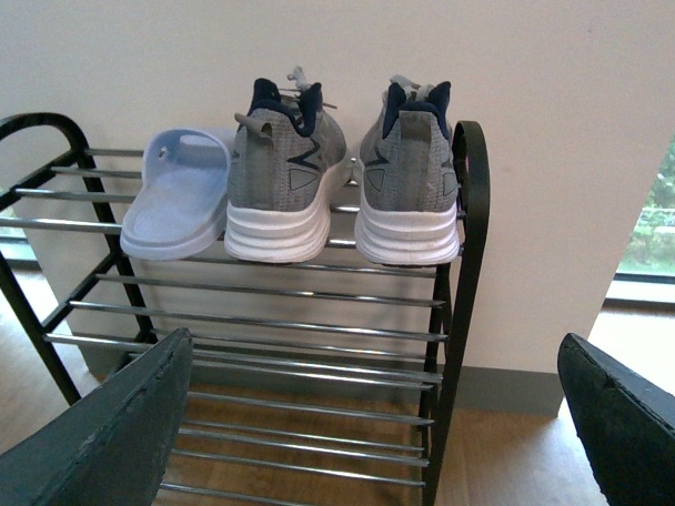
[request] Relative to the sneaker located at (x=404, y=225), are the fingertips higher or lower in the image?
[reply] Lower.
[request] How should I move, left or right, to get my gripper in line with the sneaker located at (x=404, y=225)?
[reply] Right.
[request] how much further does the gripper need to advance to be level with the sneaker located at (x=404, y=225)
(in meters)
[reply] 0.222 m.
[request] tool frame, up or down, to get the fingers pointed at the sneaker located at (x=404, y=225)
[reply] Down.
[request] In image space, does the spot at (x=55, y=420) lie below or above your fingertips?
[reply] Below.
